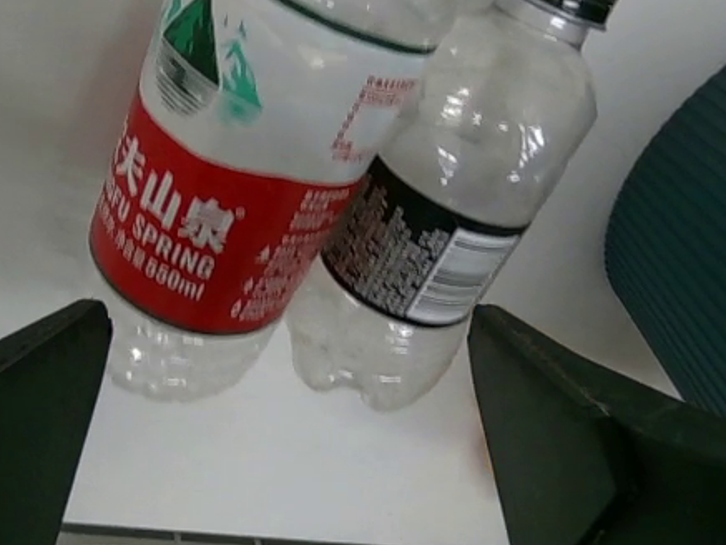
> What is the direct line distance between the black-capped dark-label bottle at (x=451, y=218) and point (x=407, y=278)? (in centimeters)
around 2.2cm
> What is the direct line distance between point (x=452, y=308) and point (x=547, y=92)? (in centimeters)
around 6.6cm
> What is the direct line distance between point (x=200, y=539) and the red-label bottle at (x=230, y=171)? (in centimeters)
around 29.5cm
